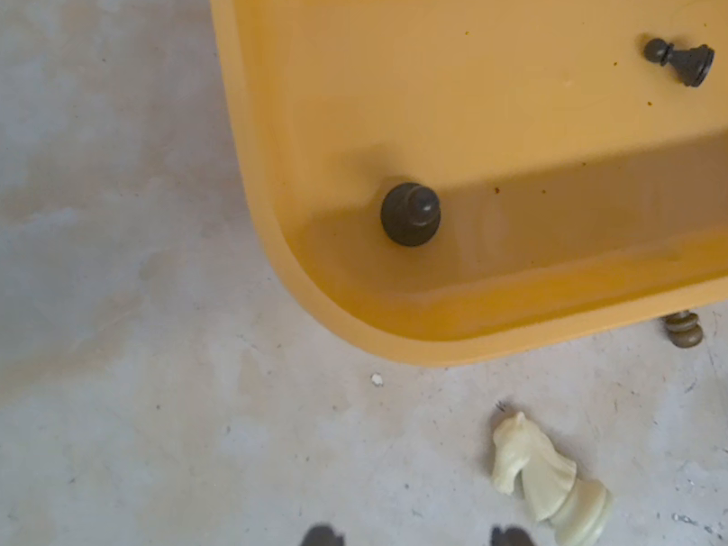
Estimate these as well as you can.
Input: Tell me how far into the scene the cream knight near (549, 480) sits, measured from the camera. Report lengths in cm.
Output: 20.5
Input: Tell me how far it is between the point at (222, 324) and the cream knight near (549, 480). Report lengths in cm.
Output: 11.8
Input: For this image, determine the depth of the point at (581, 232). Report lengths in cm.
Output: 21.9
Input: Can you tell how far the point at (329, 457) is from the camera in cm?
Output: 21.0
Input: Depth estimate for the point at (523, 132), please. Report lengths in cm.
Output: 21.9
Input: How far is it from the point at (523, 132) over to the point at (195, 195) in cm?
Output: 12.0
